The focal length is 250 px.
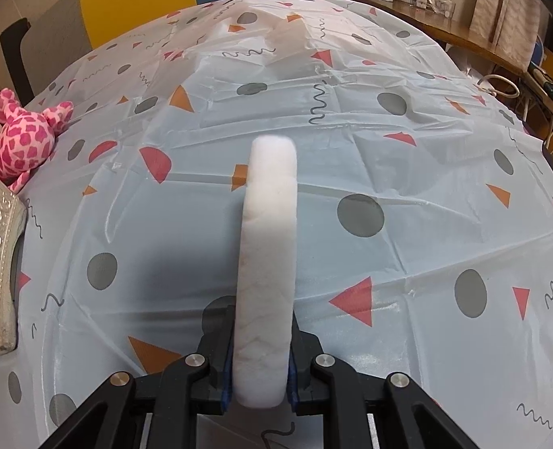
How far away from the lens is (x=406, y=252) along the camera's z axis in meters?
0.136

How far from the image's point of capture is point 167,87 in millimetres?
231

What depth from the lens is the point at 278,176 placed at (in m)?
0.098

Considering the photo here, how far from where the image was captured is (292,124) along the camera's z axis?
195 millimetres

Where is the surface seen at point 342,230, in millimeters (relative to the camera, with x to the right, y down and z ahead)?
(40, 3, 146)

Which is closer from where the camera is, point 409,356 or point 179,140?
point 409,356

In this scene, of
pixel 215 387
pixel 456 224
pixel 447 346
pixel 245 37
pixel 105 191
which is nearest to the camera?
pixel 215 387

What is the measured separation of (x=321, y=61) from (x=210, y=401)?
0.291 meters

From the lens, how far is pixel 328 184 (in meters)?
0.164

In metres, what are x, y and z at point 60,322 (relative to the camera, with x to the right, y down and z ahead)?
(-0.160, 0.069, 0.121)

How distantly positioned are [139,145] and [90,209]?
0.234 ft

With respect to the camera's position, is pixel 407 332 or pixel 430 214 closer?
pixel 407 332

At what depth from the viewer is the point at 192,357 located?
7.4 centimetres

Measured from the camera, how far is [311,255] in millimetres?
140

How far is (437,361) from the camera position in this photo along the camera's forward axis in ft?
0.334

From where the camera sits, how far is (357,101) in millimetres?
203

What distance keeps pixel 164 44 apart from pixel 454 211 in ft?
1.707

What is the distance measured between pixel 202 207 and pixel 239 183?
3.0cm

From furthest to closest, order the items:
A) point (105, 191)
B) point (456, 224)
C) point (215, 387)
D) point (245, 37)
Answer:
point (245, 37), point (105, 191), point (456, 224), point (215, 387)

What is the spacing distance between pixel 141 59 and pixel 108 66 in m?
0.107

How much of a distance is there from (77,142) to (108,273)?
0.704ft

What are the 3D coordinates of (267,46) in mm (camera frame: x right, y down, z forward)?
(-7, -225, 253)
